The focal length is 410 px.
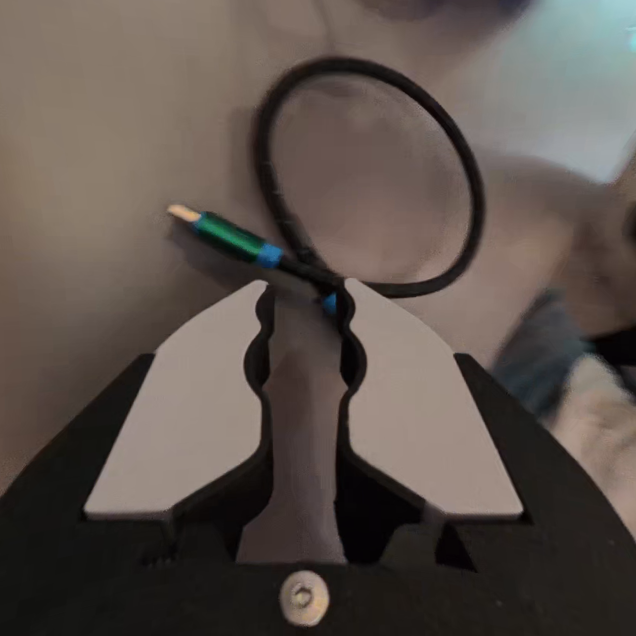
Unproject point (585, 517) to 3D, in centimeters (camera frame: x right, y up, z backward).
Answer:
(4.0, -3.0, -6.2)

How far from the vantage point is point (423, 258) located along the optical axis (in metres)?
0.225

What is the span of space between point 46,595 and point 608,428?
425 mm

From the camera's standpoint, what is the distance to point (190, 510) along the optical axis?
0.206 feet

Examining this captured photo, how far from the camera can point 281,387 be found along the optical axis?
169 millimetres

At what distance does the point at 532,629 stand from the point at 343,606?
0.021m

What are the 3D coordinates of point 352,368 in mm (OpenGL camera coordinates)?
(8, -12, -101)

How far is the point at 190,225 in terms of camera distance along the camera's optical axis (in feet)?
0.496

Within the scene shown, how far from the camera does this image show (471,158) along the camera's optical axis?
0.237 metres

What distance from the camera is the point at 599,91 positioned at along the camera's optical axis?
15.27 inches

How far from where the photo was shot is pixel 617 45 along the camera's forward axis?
1.417ft

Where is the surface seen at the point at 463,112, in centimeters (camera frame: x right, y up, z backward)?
(9.5, 13.5, -26.8)

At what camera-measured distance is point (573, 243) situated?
12.93 inches

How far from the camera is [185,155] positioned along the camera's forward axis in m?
0.163
